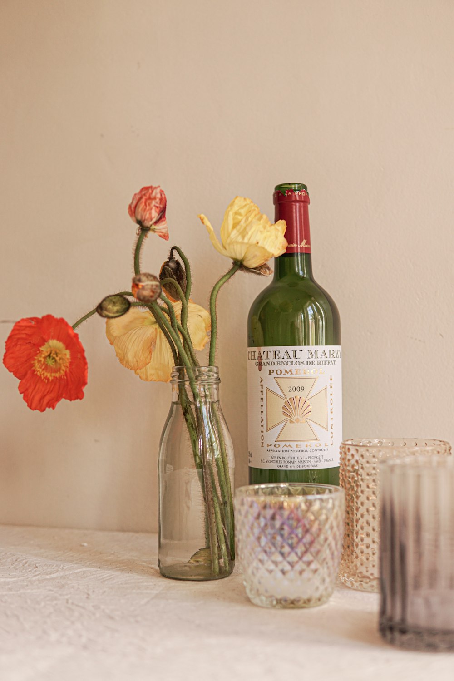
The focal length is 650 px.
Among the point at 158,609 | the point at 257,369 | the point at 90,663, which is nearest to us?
the point at 90,663

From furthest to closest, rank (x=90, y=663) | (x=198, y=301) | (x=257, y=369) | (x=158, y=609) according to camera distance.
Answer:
1. (x=198, y=301)
2. (x=257, y=369)
3. (x=158, y=609)
4. (x=90, y=663)

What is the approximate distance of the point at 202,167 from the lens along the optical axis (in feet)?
2.70

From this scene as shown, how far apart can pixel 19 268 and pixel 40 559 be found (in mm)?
402

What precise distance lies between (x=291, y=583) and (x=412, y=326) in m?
0.35

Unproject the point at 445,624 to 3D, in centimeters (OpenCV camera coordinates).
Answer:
(14, 18, 42)

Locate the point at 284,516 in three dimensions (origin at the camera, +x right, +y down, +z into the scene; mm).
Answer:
(45, 138, 506)

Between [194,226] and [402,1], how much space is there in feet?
1.17

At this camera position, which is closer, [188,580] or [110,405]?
[188,580]

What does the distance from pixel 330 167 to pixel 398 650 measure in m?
0.53

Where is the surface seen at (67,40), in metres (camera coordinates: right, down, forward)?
(-0.22, -0.41, 0.89)

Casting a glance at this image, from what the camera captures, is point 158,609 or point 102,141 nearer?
point 158,609

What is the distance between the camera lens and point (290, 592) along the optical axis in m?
0.51

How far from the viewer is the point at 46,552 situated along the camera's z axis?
0.73 metres

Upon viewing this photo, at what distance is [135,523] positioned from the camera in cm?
84

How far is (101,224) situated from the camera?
866mm

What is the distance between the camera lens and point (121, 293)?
0.60m

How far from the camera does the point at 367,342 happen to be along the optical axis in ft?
2.46

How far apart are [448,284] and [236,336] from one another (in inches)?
10.0

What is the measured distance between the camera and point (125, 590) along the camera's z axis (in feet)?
1.90

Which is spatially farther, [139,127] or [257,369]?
[139,127]

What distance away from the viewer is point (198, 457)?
62 cm

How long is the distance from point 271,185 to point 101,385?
1.10 ft
